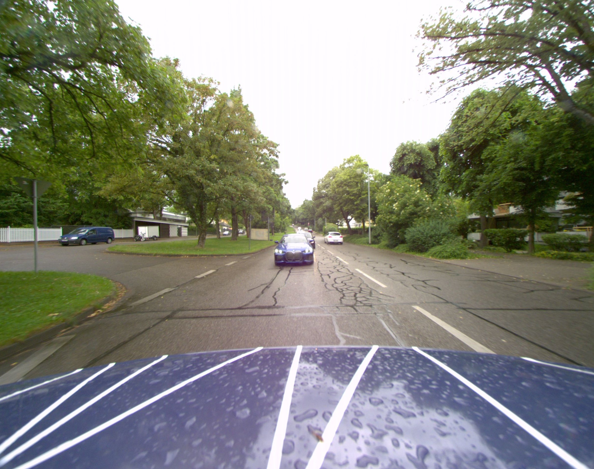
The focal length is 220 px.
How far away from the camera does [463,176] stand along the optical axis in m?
15.9

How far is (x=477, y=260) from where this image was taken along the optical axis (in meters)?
11.9

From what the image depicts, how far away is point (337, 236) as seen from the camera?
24.2 metres

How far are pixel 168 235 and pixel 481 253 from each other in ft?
160

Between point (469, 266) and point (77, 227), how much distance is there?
3662 cm

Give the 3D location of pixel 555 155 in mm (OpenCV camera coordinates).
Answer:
(12730, -3872, 10830)

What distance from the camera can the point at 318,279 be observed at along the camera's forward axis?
7863 mm

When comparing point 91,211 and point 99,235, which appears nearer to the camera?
point 99,235

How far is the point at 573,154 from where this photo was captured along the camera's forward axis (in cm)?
1035

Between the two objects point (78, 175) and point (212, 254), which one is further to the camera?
point (212, 254)

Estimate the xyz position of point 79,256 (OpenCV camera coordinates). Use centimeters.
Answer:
(-1277, 129, 1338)

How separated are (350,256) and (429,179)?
48.2ft

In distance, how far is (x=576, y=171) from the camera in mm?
10212

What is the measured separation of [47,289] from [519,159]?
20.4 metres

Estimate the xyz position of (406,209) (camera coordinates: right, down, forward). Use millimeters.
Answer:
(7354, -1694, 14896)

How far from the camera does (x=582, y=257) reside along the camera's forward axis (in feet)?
34.2

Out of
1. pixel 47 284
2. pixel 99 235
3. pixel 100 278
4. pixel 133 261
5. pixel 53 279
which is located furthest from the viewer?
pixel 99 235

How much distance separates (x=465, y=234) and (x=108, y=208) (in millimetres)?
51700

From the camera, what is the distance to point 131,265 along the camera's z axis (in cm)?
1081

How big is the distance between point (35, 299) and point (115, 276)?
124 inches

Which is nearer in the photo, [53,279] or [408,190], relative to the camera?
[53,279]

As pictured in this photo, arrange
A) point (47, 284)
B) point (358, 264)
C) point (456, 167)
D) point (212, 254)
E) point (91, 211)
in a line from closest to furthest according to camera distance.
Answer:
point (47, 284) < point (358, 264) < point (212, 254) < point (456, 167) < point (91, 211)

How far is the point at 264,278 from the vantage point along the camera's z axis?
8.22 m
